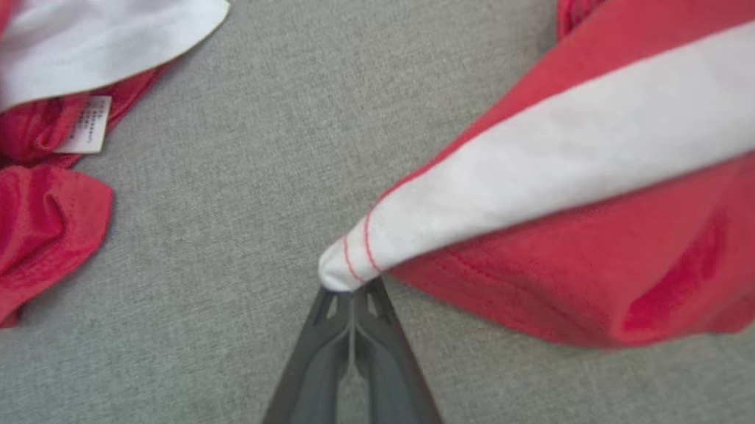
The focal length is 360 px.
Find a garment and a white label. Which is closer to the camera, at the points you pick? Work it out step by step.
Garment: pixel (649, 118), depth ≈ 6.9 cm
White label: pixel (88, 132), depth ≈ 14.6 cm
Comparison: 6.9 < 14.6
Closer: garment
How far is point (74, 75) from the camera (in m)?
0.131
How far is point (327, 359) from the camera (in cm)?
7.4
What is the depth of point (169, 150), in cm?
14.4
